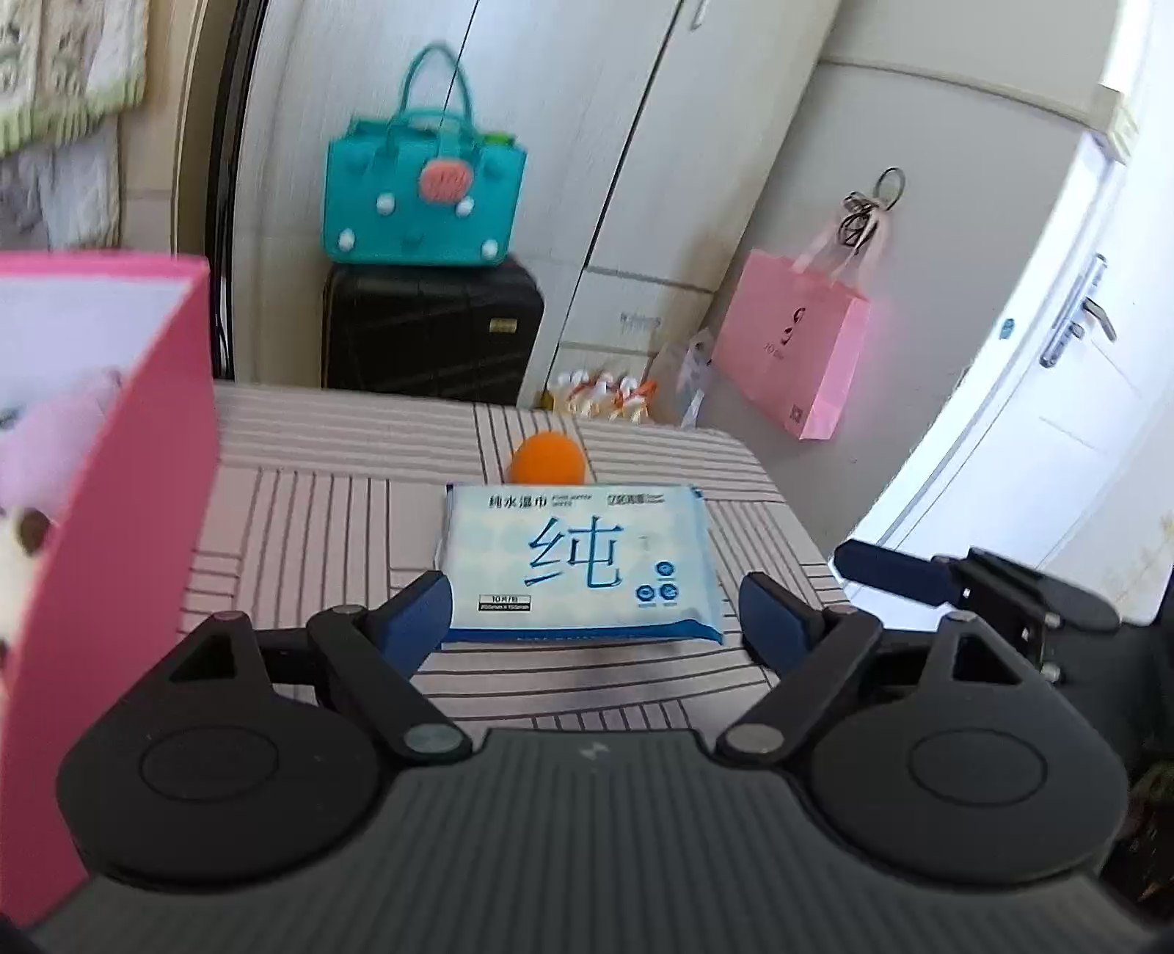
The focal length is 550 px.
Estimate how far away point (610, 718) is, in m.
0.215
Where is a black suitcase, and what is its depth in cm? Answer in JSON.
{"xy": [434, 335], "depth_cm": 81.1}
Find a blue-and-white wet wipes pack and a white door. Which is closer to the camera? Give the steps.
Blue-and-white wet wipes pack: pixel (580, 562), depth ~ 23.0 cm
White door: pixel (1057, 397), depth ~ 70.7 cm
Depths: 23.0 < 70.7
Closer to the camera: blue-and-white wet wipes pack
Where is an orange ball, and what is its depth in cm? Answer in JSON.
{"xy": [549, 459], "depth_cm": 28.5}
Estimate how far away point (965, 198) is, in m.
0.625
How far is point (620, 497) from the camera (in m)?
0.254
